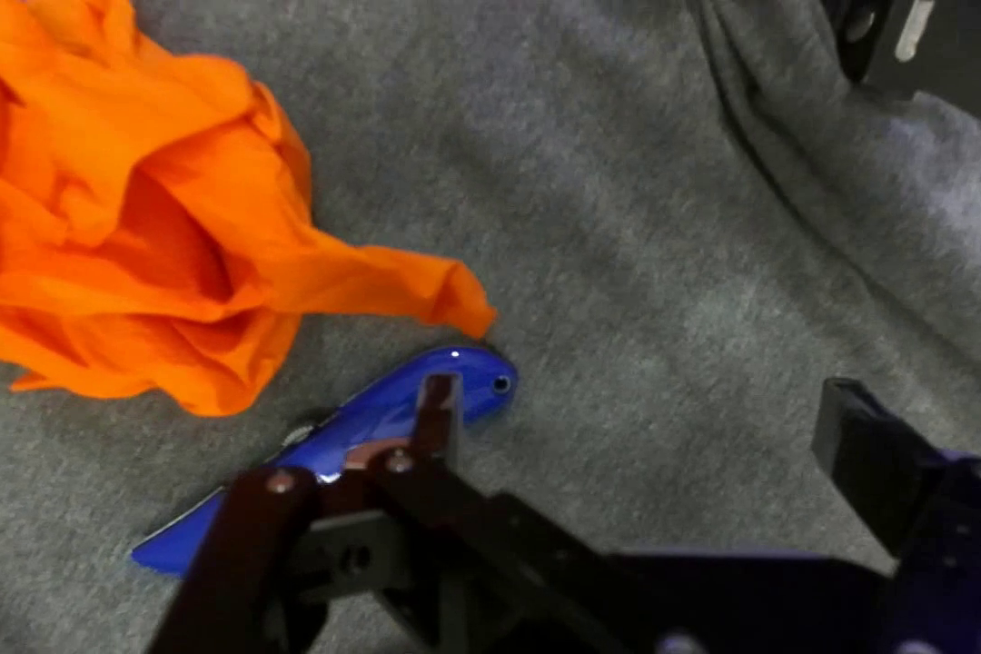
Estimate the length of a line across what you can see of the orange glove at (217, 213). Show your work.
Actual size ≈ 9.2 cm
Opposite edges: (217, 57), (217, 416)
Size in pixels = 416 - 57 = 359 px
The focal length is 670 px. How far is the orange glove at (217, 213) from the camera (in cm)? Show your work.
Distance from the camera = focal length * actual size / size in pixels = 670 * 9.2 / 359 = 17.2 cm
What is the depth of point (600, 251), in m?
0.231
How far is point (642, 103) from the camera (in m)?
0.221
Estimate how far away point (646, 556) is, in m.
0.099
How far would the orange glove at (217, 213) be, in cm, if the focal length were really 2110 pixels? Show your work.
Distance from the camera = focal length * actual size / size in pixels = 2110 * 9.2 / 359 = 54.1 cm
